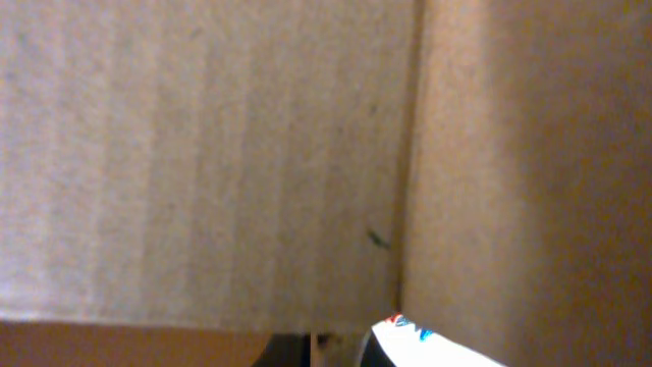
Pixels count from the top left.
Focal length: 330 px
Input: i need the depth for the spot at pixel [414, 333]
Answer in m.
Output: 0.270
